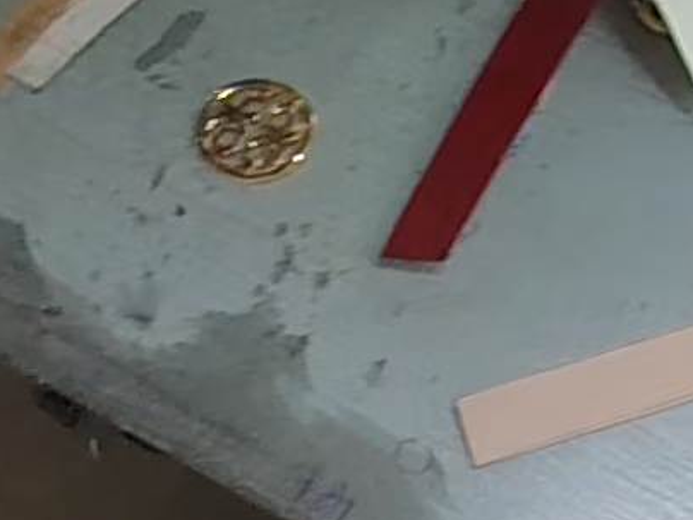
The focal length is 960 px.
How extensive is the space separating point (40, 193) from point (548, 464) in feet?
0.729

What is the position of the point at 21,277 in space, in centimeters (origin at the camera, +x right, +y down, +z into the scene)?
(-12.3, 0.7, 37.7)

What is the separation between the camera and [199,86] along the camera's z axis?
0.407 metres

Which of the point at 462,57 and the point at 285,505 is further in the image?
the point at 462,57

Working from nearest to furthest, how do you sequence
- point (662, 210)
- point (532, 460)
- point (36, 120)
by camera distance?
point (532, 460) < point (662, 210) < point (36, 120)

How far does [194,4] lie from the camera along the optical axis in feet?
1.392

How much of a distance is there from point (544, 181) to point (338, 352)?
4.12 inches

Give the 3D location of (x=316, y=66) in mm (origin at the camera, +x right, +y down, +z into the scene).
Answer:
(-12, -79, 407)

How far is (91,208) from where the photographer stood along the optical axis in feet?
1.269

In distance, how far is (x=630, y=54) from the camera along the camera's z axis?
0.392 metres

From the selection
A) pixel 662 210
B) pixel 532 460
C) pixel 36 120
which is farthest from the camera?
pixel 36 120

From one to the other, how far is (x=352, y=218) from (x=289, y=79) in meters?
0.071

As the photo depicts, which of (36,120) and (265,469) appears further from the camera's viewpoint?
(36,120)

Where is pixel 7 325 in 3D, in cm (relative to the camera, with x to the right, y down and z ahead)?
(-12.6, 2.5, 36.9)

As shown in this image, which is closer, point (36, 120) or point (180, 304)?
point (180, 304)

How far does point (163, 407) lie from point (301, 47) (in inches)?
6.33

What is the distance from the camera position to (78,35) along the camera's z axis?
423 mm

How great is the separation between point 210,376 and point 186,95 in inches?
4.80

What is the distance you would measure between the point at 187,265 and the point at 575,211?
0.492 feet

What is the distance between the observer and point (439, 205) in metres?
0.357

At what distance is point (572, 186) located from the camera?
14.62 inches

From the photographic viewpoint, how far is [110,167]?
15.51 inches

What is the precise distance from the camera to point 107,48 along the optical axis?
16.51 inches
